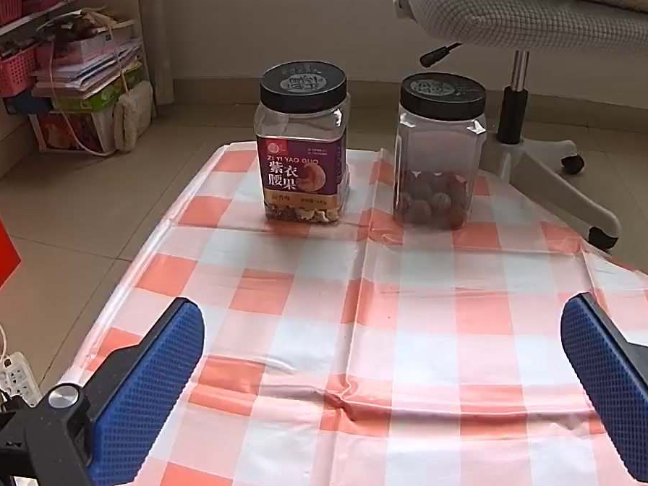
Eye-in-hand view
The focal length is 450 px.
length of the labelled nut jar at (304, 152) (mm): 187
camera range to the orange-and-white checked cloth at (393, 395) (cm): 34.0
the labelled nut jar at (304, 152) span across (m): 0.097
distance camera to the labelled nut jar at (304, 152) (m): 0.468
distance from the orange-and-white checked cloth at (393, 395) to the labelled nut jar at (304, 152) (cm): 26.0
